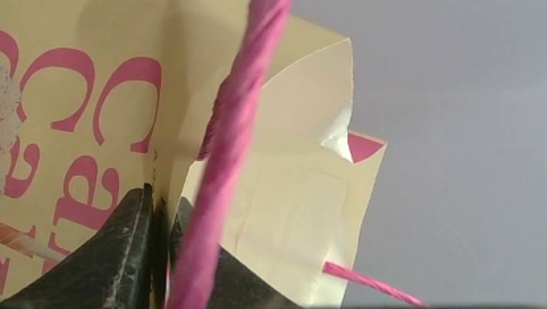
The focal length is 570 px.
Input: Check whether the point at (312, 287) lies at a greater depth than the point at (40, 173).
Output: yes
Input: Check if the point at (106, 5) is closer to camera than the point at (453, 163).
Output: yes
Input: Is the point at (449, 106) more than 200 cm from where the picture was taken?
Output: no
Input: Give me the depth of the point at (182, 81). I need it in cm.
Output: The point at (182, 81) lies at roughly 14.3 cm from the camera.
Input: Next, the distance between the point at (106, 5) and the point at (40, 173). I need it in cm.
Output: Going straight from the point at (106, 5) to the point at (40, 173) covers 5.4 cm.
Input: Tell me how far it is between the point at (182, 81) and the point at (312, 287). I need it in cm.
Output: The point at (182, 81) and the point at (312, 287) are 12.8 cm apart.
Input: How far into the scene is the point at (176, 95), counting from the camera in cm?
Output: Seen from the camera, the point at (176, 95) lies at a depth of 14.4 cm.
